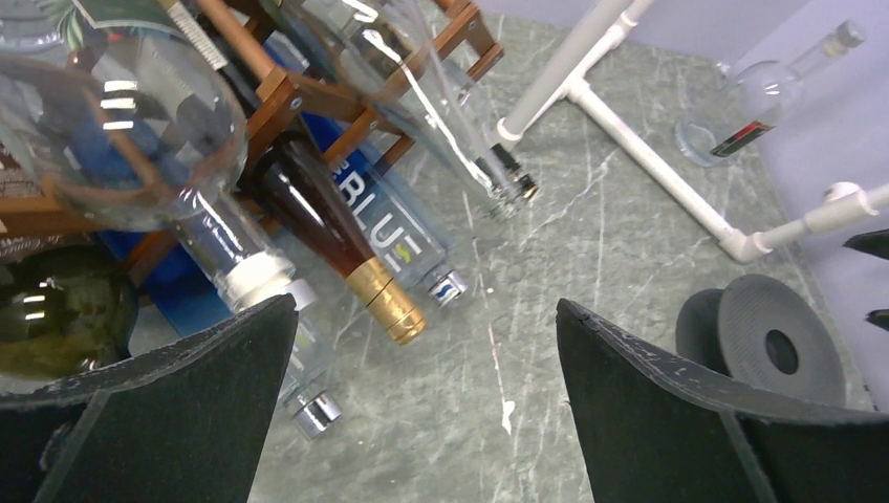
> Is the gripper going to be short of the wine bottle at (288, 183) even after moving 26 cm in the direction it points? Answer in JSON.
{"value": false}
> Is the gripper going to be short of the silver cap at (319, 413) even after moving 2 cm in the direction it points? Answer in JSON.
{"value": true}
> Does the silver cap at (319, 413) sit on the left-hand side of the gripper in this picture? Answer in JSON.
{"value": true}
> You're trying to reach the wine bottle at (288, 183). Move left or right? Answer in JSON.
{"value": "left"}
